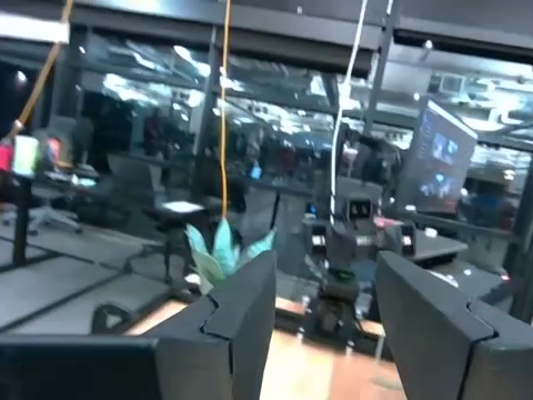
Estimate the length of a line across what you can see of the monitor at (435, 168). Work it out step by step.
Physical span ~ 37.7 cm
Edge pixels: (421, 211), (453, 115)
Span in the image = sqrt((453 - 421)**2 + (211 - 115)**2) = 101 px
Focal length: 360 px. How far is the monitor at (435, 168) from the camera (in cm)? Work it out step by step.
Distance = focal length * physical span / span in the image = 360 * 37.7 / 101 = 134.4 cm
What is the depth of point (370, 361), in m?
0.743
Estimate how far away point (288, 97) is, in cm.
351.1
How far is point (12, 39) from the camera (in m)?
3.562
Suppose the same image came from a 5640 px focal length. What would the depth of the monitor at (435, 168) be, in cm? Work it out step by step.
Distance = focal length * physical span / span in the image = 5640 * 37.7 / 101 = 2105.2 cm
